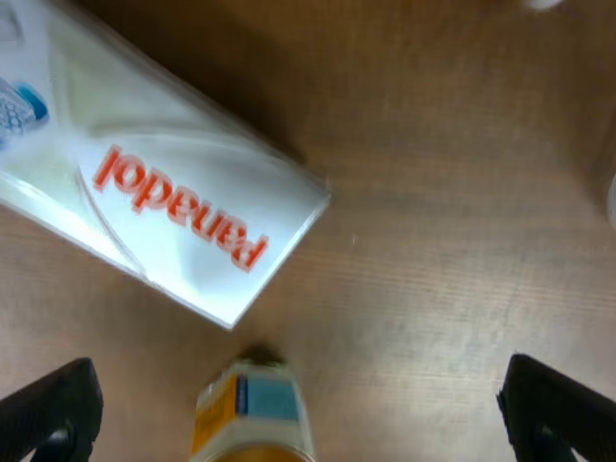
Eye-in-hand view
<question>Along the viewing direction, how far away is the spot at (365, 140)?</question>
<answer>Approximately 5.6in.</answer>
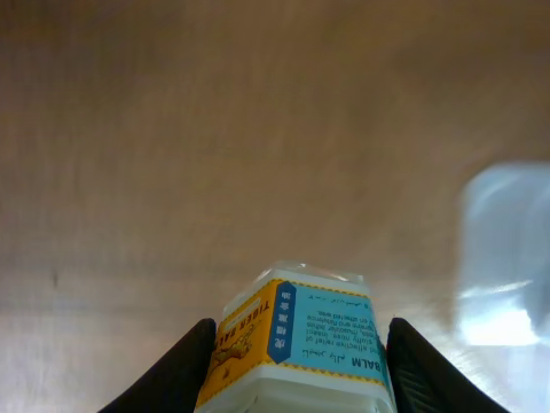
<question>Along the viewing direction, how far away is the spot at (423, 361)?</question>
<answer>Approximately 2.7in.</answer>
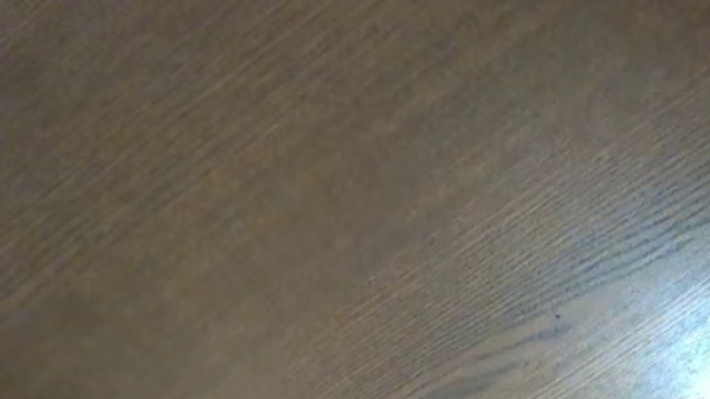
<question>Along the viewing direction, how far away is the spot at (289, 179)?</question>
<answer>Approximately 12.8in.</answer>
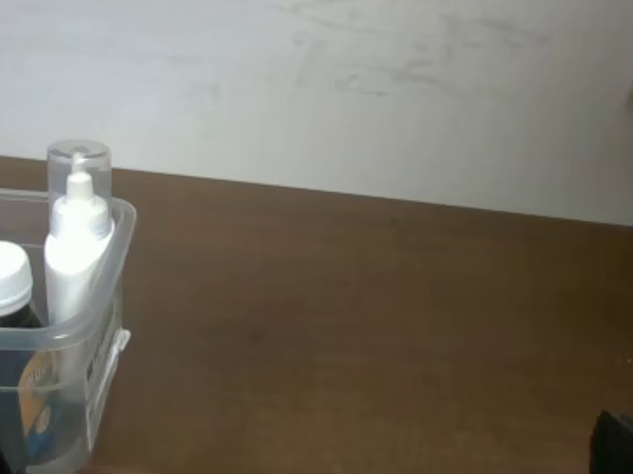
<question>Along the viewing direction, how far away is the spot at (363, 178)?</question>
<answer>Approximately 25.1in.</answer>
